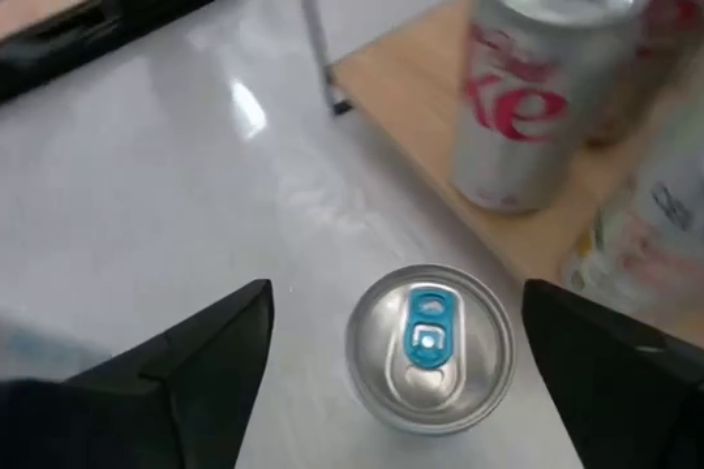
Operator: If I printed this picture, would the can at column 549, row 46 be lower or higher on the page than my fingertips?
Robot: higher
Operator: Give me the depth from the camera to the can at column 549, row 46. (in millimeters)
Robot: 146 mm
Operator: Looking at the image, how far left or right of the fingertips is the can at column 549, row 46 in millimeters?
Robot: 56 mm to the right
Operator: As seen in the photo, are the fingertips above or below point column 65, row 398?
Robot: above
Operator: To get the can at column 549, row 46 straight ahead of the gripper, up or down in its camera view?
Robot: up
